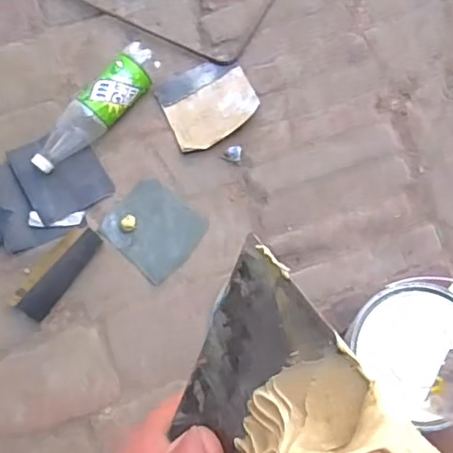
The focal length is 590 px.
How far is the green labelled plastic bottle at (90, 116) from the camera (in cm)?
86.6
